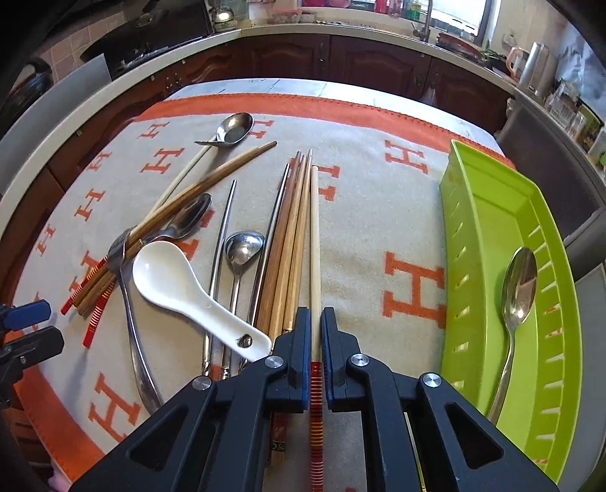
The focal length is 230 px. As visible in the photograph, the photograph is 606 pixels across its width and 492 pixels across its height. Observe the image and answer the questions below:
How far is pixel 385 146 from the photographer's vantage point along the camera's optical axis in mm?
218

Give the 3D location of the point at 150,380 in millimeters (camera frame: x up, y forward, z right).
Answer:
(-74, 102, -99)

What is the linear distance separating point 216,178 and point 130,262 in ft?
0.339

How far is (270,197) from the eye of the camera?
0.574 feet

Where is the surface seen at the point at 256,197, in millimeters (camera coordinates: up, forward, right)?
(49, 175, -44)

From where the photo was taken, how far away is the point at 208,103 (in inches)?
11.13

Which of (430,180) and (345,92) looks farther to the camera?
(345,92)

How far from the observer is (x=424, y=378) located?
67mm

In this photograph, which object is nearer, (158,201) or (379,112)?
(158,201)

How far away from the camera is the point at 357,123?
0.791ft

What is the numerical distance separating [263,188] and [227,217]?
0.038 meters

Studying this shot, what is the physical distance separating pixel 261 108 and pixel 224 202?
180 millimetres

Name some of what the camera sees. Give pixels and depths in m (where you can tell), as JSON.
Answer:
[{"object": "white ceramic spoon", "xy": [170, 280], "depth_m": 0.132}, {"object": "lime-green slotted tray", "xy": [488, 211], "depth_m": 0.180}, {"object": "single steel spoon", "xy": [519, 287]}, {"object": "cream blanket", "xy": [360, 235], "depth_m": 0.159}]

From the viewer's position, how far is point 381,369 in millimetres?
74

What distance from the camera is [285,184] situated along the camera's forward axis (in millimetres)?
183

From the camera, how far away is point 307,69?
67.4 cm

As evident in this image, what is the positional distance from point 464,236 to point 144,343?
217 mm
